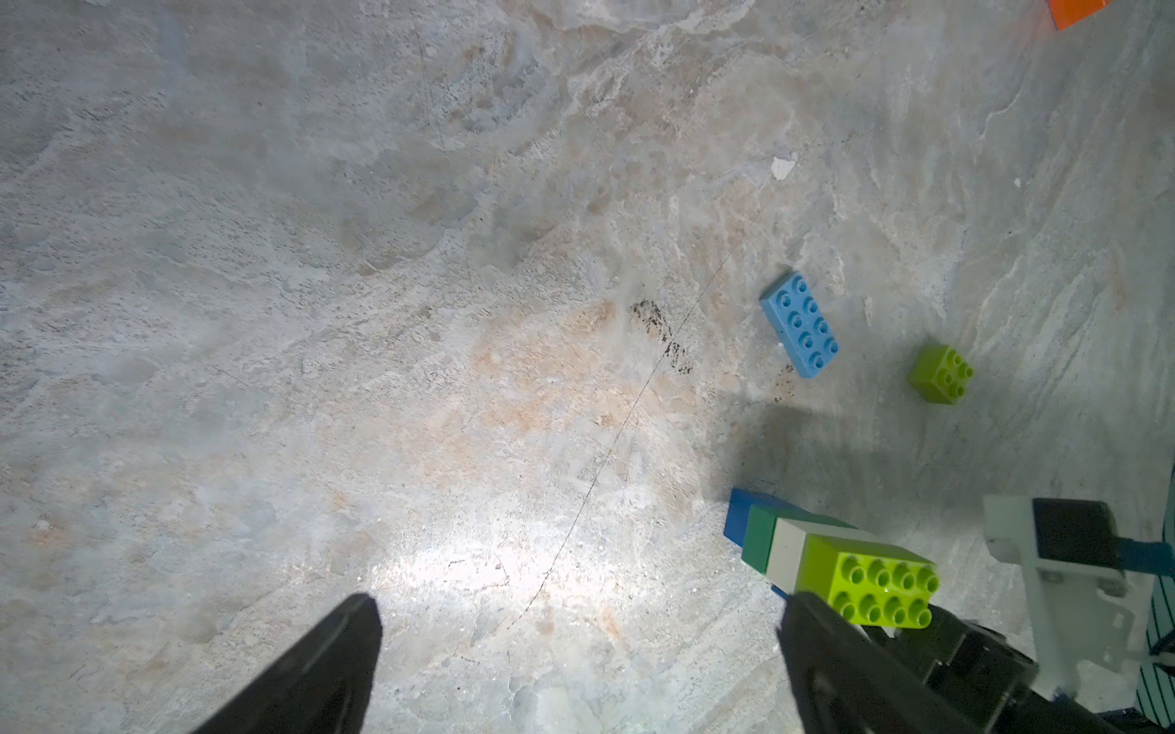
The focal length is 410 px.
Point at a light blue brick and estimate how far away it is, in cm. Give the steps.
Location: (789, 301)
Edges: (776, 280), (823, 367)
Apparent size = √((823 − 776)² + (367 − 280)²) = 99 px
Real size ≈ 6.7 cm
Depth = focal length × real size ÷ apparent size = 410 × 6.7 ÷ 99 = 27.7 cm
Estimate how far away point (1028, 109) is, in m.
0.354
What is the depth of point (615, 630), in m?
0.267
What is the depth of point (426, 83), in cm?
22.0
